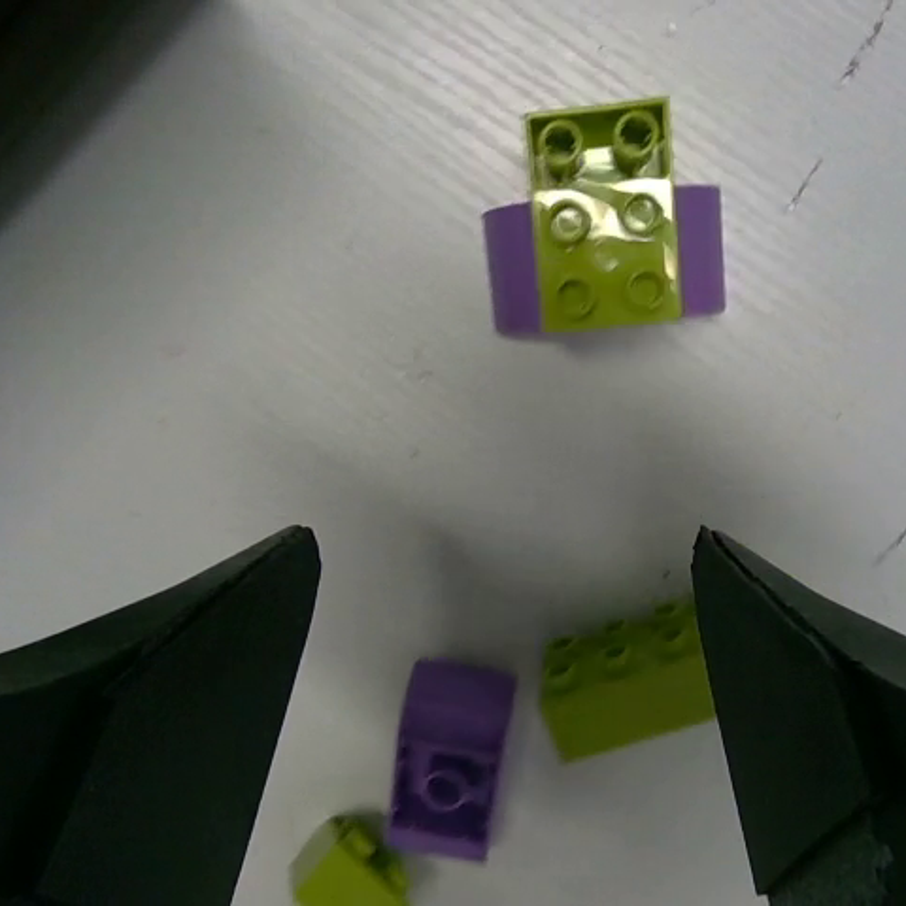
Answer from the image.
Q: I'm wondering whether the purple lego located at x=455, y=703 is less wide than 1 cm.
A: No.
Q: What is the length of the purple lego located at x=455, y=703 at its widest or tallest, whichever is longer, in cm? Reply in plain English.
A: Maybe 5.7 cm.
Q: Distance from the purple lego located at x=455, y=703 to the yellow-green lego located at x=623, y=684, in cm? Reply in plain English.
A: Best guess: 5.3 cm.
